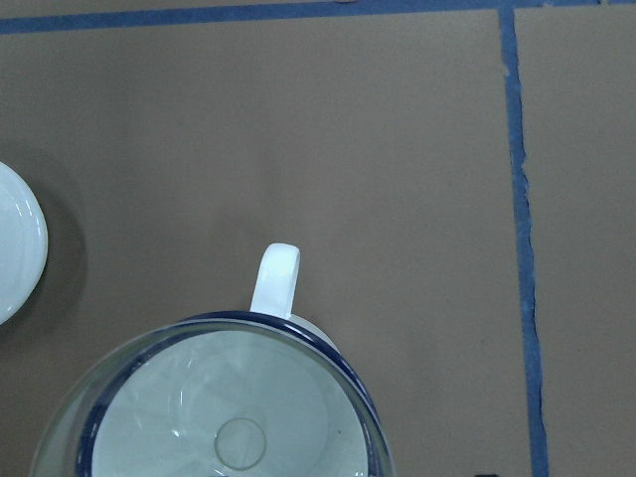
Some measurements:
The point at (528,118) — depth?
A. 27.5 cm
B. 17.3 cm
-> A
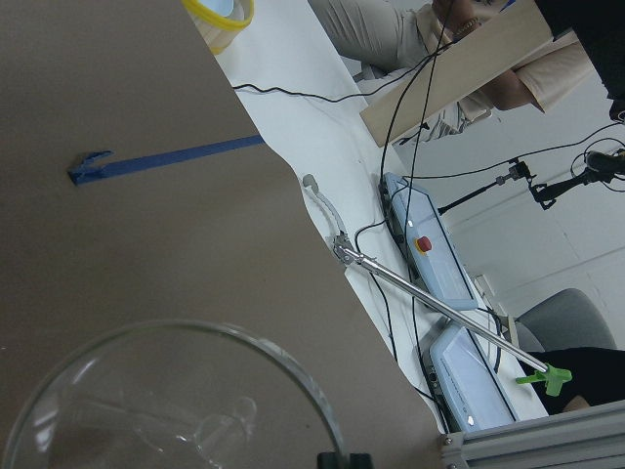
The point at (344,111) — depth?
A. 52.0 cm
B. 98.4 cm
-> B
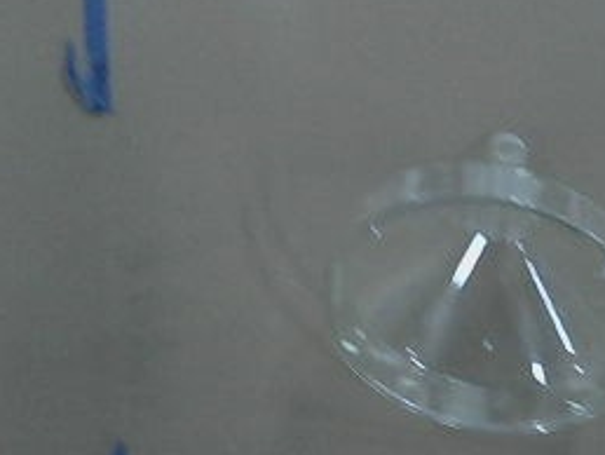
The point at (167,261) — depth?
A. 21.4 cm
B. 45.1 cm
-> B
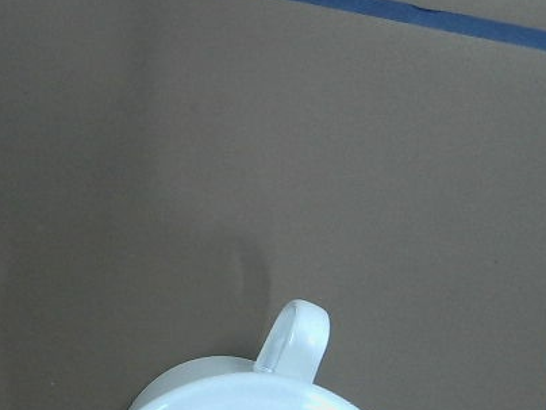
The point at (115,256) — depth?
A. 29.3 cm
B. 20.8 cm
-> A
